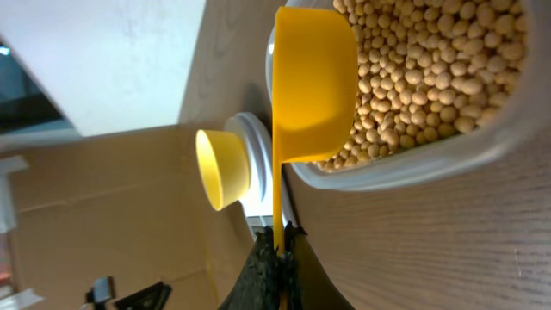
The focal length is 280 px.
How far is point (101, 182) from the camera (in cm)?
105.0
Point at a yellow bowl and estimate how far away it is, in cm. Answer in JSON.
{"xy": [222, 158], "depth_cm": 35.7}
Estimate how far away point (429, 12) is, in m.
0.13
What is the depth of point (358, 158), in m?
0.16
